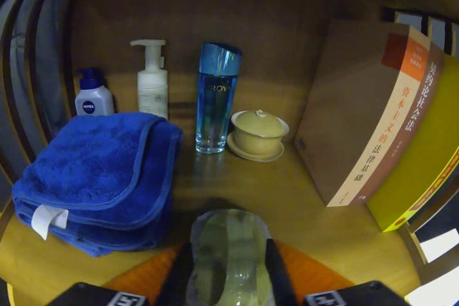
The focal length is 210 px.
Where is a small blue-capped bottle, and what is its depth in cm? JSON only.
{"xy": [220, 57], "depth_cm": 22.5}
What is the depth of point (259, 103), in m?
0.337
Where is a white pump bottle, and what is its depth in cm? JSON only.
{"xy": [152, 85], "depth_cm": 27.2}
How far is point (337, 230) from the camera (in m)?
0.225
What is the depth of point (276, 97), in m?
0.330
